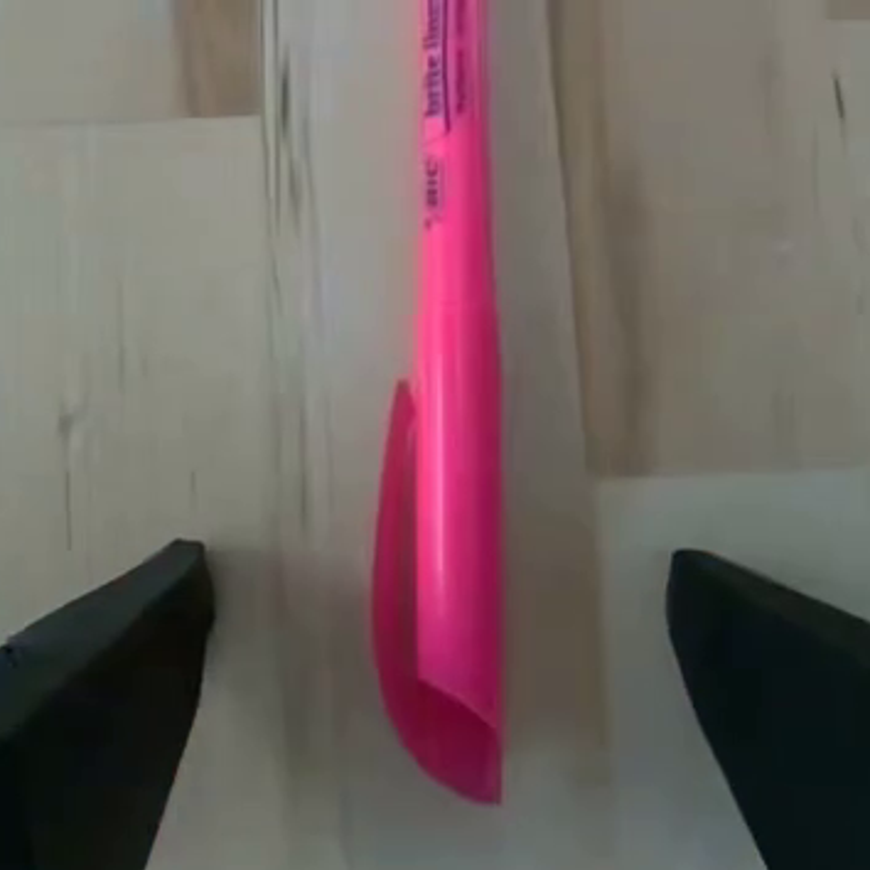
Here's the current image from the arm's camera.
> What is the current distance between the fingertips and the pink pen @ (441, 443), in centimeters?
2.1 cm away.
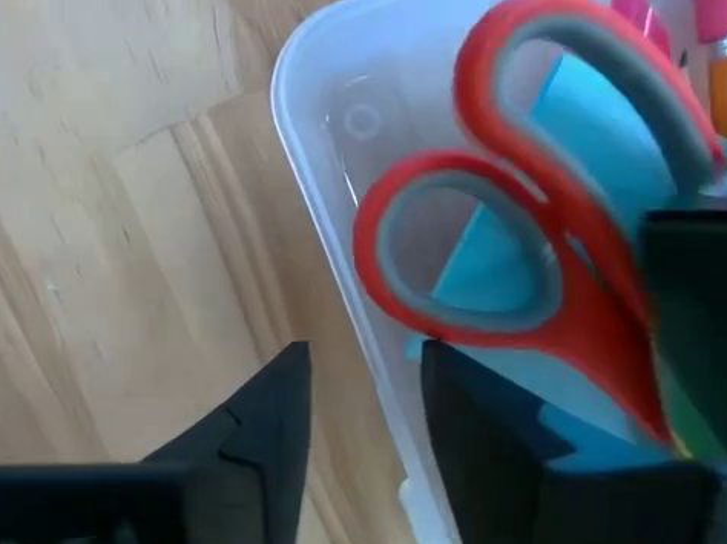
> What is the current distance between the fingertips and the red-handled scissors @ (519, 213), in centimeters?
4.4 cm away.
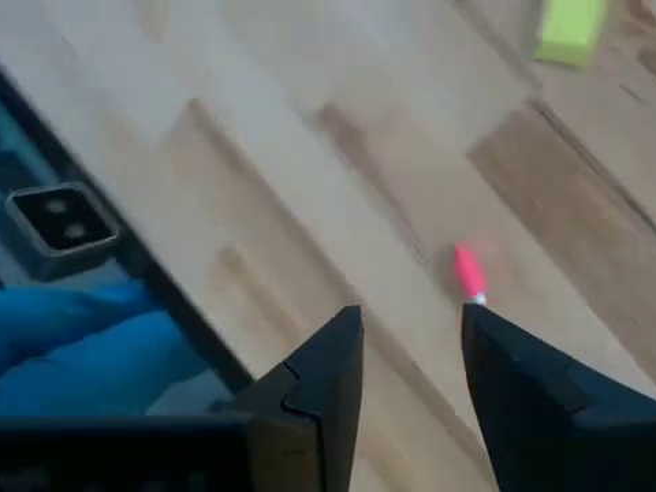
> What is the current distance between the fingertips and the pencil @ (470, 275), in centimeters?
10.7 cm away.
